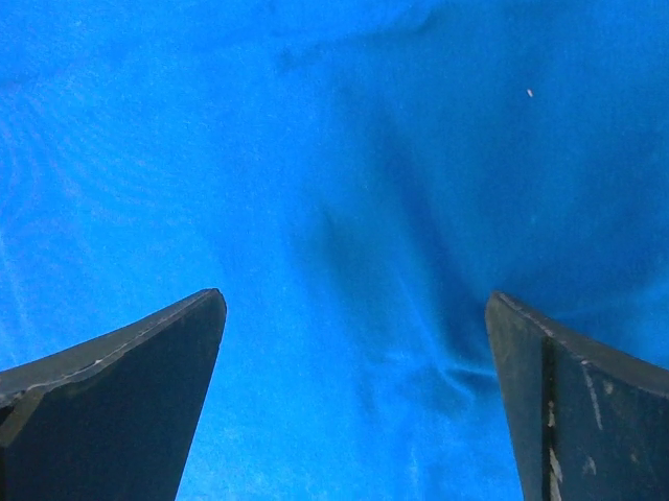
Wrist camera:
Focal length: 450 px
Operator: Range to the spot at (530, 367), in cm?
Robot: about 10.6 cm
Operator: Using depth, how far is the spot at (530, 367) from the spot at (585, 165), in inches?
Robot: about 2.5 in
